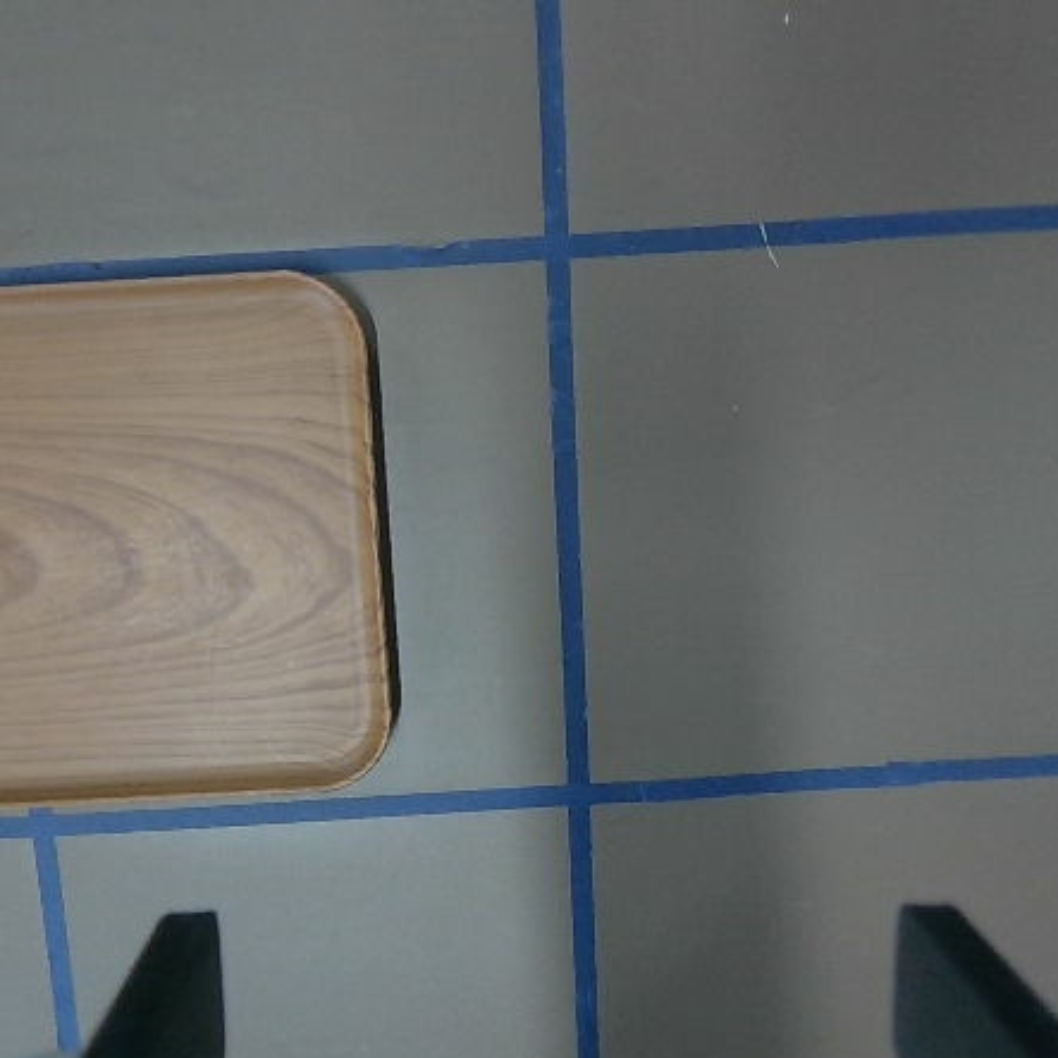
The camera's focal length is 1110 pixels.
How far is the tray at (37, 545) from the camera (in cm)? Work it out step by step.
True span ≈ 22.7 cm
Edges: (21, 286), (47, 802)
Apparent span = sqrt((47 - 21)^2 + (802 - 286)^2) = 517 px
Distance from the camera = focal length * true span / apparent span = 1110 * 22.7 / 517 = 48.7 cm
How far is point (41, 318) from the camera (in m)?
0.464
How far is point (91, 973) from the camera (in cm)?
51.6
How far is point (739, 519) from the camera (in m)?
0.482
